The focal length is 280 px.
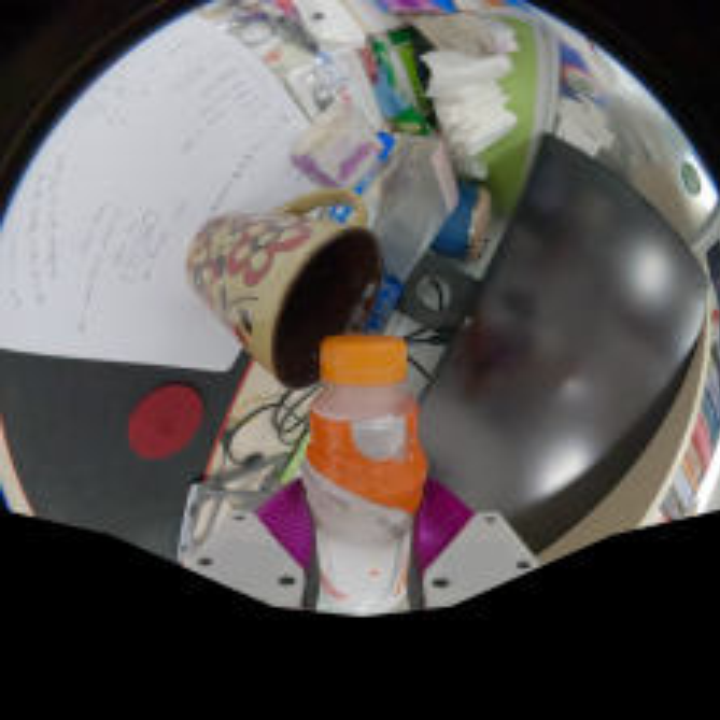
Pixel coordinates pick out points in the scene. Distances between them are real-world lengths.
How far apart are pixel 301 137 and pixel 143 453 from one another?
11.55 inches

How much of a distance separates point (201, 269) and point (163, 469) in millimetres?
223

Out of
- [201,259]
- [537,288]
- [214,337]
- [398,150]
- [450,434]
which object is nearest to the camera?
[201,259]

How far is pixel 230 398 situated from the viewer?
275 mm

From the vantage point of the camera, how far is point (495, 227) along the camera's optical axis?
0.411 meters

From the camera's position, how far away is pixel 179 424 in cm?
22.1

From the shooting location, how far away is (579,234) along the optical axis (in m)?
0.213

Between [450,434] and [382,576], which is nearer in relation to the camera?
[382,576]

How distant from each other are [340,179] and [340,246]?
87 millimetres

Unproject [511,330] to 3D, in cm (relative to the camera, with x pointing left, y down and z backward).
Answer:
(-16.7, -3.2, -27.9)

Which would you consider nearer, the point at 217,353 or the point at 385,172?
the point at 217,353

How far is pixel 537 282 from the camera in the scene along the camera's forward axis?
253 mm

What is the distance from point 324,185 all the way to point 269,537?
232 millimetres

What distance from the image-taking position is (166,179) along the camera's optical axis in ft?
0.328

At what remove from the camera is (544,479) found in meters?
0.277

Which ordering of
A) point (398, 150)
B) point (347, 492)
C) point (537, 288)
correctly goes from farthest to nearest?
point (537, 288) → point (398, 150) → point (347, 492)

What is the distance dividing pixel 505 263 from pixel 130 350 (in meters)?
0.350

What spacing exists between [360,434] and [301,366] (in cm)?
6.9

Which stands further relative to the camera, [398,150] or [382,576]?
[398,150]

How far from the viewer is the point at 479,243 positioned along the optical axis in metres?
0.355

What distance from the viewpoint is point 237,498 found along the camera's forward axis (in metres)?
0.387

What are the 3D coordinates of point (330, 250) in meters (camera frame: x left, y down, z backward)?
(0.017, -0.065, -0.159)

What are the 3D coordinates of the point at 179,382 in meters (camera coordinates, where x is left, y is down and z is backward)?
(0.152, 0.019, -0.202)
